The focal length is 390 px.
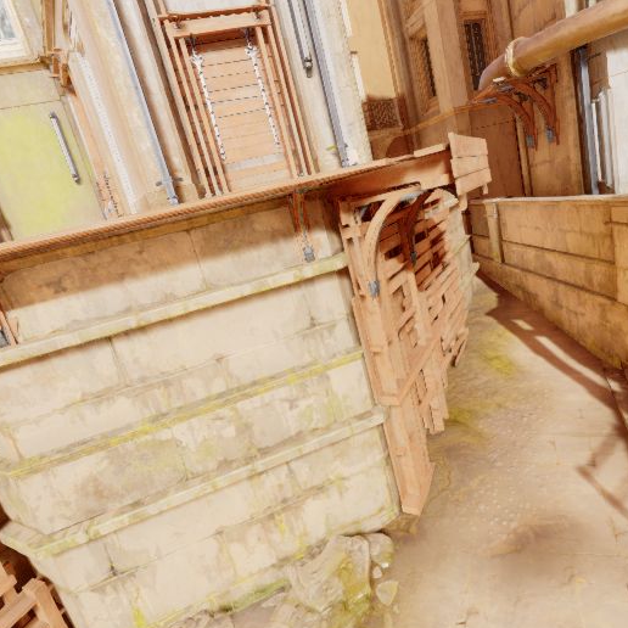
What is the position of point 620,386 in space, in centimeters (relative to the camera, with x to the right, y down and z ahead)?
(542, 127, 658)

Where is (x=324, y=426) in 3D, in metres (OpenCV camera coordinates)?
(0.16, 1.49, 5.30)

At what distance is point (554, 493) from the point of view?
5271 mm

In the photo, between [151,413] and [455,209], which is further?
[455,209]

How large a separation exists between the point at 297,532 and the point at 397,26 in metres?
19.1

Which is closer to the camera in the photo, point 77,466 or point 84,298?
point 84,298

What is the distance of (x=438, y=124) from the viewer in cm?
1589

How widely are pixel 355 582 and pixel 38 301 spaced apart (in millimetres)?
4991

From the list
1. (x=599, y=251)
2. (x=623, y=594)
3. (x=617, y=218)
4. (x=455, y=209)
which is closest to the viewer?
(x=623, y=594)

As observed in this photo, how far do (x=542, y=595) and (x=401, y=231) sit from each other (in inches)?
193

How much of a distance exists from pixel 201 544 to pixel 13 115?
10810 mm

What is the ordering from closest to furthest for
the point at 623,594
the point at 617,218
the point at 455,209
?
the point at 623,594 → the point at 617,218 → the point at 455,209

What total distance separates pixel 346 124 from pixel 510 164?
12.8 metres

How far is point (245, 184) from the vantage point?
6524 millimetres

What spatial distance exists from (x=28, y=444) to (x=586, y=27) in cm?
993

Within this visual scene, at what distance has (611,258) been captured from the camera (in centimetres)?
650

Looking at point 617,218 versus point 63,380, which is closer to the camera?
point 63,380

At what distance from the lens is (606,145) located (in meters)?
6.66

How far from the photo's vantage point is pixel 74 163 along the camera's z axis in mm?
10315

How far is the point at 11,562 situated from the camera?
5.40m

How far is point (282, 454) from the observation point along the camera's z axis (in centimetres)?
506

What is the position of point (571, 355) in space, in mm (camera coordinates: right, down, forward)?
(5460, 877, 7915)

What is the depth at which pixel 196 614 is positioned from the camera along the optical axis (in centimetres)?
542
